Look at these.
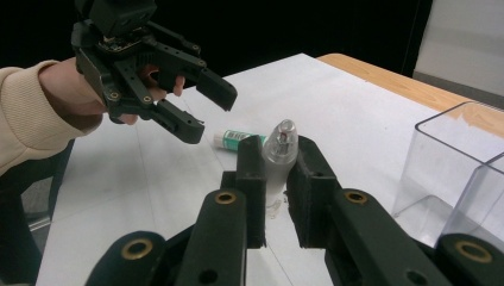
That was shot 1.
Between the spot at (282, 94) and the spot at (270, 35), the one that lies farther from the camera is the spot at (270, 35).
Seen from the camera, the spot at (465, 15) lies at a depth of 1.318 metres.
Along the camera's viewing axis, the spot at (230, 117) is 0.415 metres out.
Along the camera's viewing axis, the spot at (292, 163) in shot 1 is 0.090 metres out.
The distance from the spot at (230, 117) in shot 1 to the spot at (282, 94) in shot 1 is 0.105 metres.
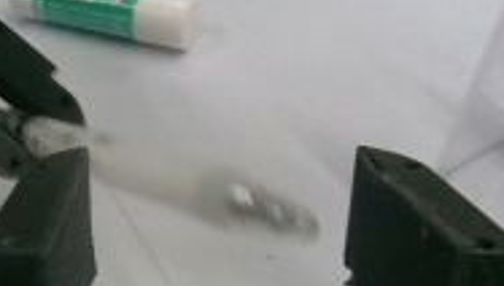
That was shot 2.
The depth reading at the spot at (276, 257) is 0.218 metres.
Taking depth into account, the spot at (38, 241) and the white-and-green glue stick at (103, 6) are 0.228 metres apart.
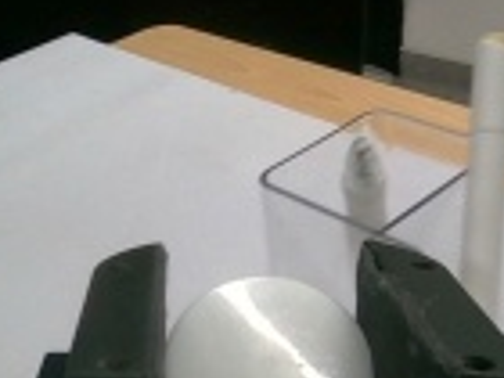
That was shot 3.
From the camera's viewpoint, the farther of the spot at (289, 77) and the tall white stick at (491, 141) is the spot at (289, 77).
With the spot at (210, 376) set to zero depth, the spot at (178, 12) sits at 1.357 metres.
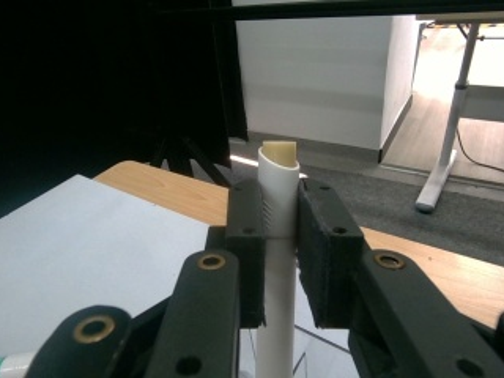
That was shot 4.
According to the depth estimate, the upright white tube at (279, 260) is 0.105 metres from the camera.
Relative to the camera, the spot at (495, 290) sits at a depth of 0.332 metres.
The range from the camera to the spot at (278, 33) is 1.555 metres.
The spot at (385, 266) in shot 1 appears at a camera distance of 0.048 metres.
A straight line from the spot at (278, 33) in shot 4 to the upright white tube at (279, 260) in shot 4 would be 1.627 metres long.
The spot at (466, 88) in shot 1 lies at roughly 1.447 metres from the camera.
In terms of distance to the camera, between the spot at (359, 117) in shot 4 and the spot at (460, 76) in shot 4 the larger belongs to the spot at (359, 117) in shot 4.
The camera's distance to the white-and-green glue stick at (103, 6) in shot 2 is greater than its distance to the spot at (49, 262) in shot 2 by 0.209 metres.
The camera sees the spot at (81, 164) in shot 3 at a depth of 0.473 metres.
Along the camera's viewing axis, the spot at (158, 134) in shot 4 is 1.444 metres out.
